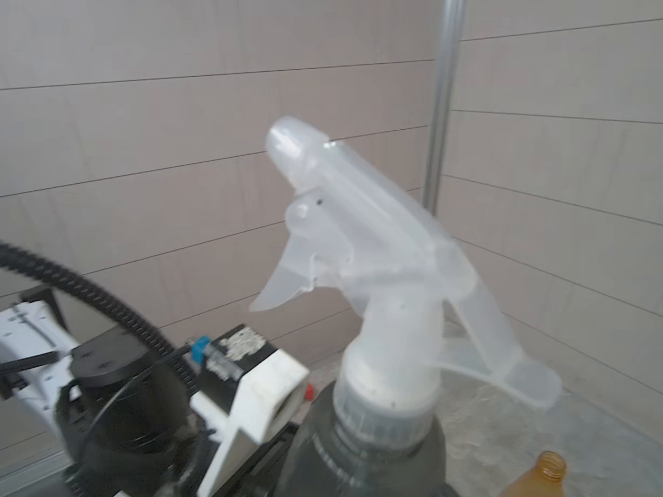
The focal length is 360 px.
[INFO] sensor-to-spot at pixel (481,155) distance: 81.2 cm.
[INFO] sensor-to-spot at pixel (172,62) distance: 55.5 cm.
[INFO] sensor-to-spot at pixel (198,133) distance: 60.3 cm.
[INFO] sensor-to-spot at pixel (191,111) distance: 58.8 cm.
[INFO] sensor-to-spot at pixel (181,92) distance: 57.3 cm.
